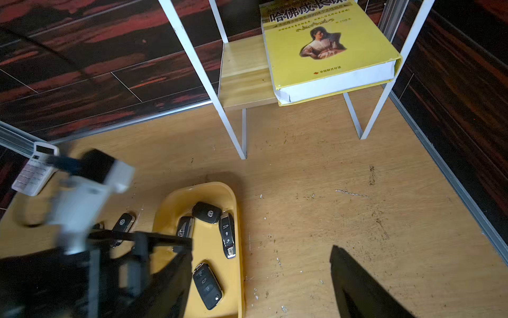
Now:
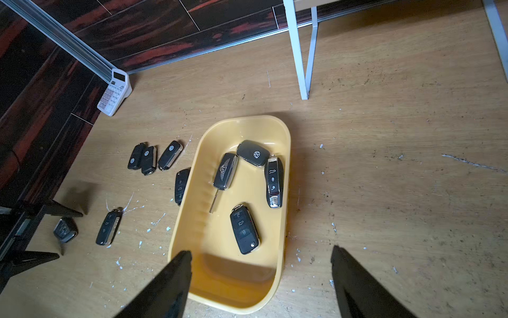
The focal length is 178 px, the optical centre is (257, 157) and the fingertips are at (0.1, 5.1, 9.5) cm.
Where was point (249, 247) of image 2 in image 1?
[214, 301]
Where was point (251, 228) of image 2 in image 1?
[213, 282]
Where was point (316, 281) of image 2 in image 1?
[272, 311]
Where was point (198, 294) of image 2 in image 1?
out of view
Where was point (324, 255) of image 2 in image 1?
[275, 286]
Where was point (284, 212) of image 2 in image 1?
[238, 260]
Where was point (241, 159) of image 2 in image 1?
[197, 219]
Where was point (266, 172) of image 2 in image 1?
[221, 228]
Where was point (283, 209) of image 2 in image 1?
[237, 257]
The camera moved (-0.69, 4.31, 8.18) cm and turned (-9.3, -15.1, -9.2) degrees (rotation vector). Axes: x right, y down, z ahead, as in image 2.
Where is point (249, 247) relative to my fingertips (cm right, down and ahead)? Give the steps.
Same point in image 1: (214, 301)
Lens distortion: small
With the camera's turn undone = (214, 301) rotated by (9.3, 15.1, 9.2) degrees = (246, 250)
Parallax in x = 246 − 249 = -3 px, too small to triangulate
Depth ≈ 26.4 cm
Right of the camera ≈ -1.1 cm
Down from the camera ≈ 12.4 cm
From the fingertips = (right, down, depth) − fingertips = (-1.1, 12.4, 26.4) − (0.1, 5.1, 9.5) = (-1.2, 7.3, 16.9) cm
Between the fingers? no
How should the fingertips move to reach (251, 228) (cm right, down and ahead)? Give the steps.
Same point in image 1: (213, 282)
Lens distortion: small
With the camera's turn undone = (213, 282) rotated by (9.3, 15.1, 9.2) degrees = (248, 235)
Parallax in y = 235 − 228 = 7 px, too small to triangulate
Depth ≈ 27.5 cm
Right of the camera ≈ -0.9 cm
Down from the camera ≈ 10.2 cm
From the fingertips = (right, down, depth) − fingertips = (-0.9, 10.2, 27.5) − (0.1, 5.1, 9.5) = (-1.0, 5.1, 18.0) cm
Between the fingers? no
